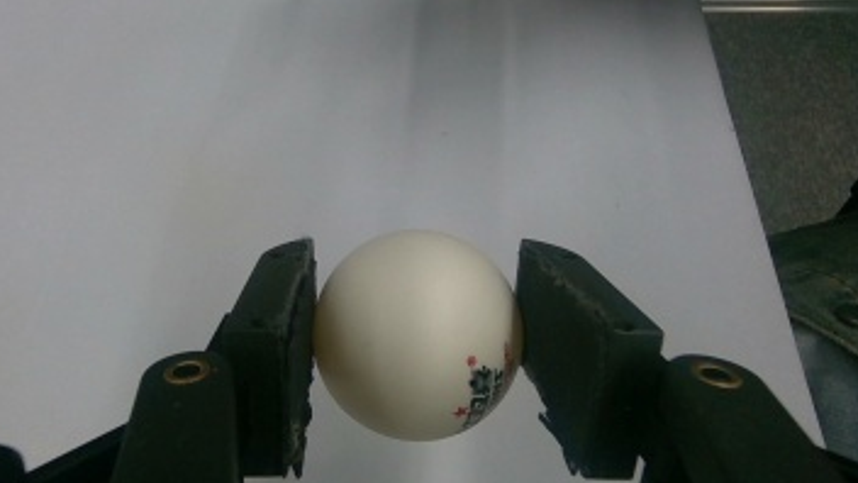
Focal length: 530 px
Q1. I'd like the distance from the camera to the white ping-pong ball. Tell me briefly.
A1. Roughly 7 centimeters.

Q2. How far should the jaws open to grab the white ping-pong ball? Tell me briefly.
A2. Close to 3 centimeters.

